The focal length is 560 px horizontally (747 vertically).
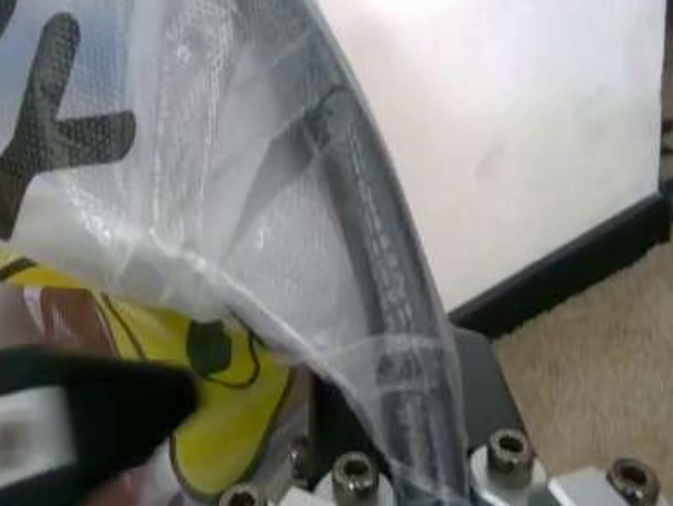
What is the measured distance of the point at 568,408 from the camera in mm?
518

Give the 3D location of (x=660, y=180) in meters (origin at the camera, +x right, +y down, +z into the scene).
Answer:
(0.334, -0.055, 0.588)

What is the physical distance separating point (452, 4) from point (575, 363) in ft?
0.930

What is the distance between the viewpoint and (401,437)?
8.6 cm

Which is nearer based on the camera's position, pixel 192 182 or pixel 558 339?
pixel 192 182

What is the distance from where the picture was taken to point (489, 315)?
22.59 inches

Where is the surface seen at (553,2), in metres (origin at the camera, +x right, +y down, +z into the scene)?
(0.176, -0.152, 0.472)

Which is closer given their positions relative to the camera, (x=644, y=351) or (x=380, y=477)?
(x=380, y=477)

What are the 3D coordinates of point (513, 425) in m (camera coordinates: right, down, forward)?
(0.031, 0.023, 0.098)

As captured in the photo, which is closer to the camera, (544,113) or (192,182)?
(192,182)

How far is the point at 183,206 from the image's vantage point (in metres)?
0.088

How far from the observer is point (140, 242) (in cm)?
8.8

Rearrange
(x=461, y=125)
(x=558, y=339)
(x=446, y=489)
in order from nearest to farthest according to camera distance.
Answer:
(x=446, y=489) < (x=461, y=125) < (x=558, y=339)

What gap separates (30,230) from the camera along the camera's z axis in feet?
0.310

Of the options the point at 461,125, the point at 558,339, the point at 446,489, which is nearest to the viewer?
the point at 446,489

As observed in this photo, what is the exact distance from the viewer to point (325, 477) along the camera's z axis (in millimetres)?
92

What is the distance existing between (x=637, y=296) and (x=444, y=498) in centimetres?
56.6

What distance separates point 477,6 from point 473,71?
0.128ft

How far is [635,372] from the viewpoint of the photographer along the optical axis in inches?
20.39

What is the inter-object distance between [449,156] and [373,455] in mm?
425

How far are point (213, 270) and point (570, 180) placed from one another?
0.522 m

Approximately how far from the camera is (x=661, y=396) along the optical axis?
0.495 m

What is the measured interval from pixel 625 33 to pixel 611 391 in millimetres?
238
